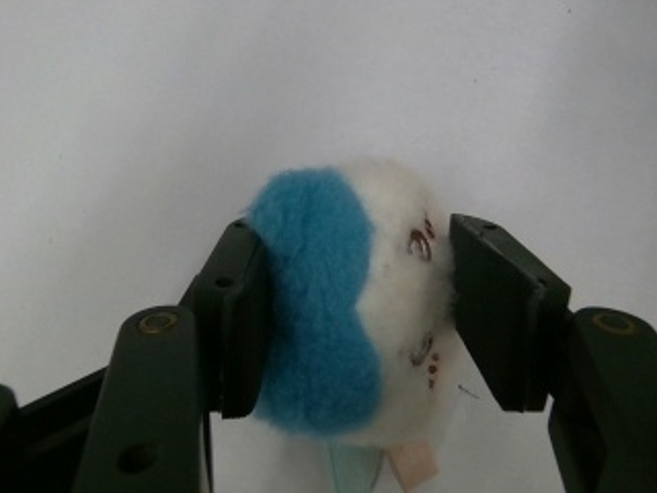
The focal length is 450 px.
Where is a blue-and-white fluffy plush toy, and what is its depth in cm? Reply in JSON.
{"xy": [350, 220], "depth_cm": 7.3}
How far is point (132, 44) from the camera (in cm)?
12.7
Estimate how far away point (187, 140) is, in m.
0.124
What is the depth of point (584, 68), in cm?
13.2
